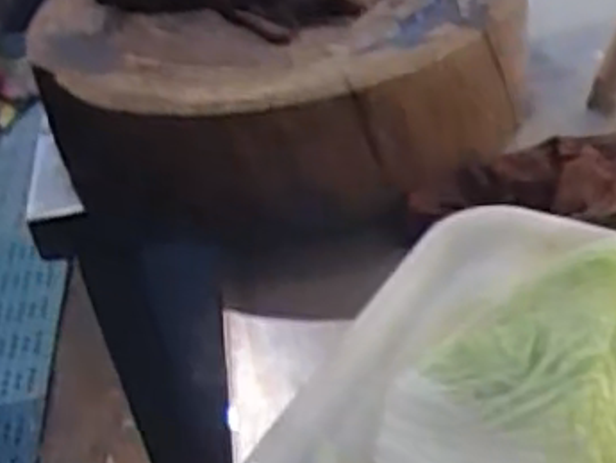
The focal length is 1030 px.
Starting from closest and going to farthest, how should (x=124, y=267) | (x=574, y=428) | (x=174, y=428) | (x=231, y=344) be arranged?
(x=574, y=428)
(x=231, y=344)
(x=124, y=267)
(x=174, y=428)

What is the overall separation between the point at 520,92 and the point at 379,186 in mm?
167

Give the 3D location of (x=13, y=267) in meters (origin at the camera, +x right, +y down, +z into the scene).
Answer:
(-0.555, 0.067, 1.961)

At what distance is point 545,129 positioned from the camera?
2.756ft

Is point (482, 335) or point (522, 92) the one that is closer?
point (482, 335)

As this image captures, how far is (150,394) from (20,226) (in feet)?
3.91

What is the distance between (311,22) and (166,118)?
14.3cm

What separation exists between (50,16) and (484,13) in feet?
1.20

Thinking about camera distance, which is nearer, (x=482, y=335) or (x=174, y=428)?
(x=482, y=335)

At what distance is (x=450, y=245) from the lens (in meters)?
0.56

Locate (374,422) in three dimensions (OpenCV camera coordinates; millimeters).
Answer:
(31, 89, 482)

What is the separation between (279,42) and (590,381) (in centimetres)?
44.1

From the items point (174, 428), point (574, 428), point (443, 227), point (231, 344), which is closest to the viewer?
point (574, 428)

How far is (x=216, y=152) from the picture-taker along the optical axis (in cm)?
71.0

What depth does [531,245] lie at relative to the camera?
0.54 meters

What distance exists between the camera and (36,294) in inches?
75.20

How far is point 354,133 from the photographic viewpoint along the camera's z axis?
693 millimetres

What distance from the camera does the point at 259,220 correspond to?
2.437 ft

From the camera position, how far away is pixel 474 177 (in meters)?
0.72

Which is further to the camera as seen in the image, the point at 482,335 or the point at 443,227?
the point at 443,227

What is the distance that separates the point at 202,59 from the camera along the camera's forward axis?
2.471 ft

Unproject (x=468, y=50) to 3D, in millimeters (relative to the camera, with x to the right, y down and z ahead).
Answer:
(113, -127, 720)

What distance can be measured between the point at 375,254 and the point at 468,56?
0.15 metres
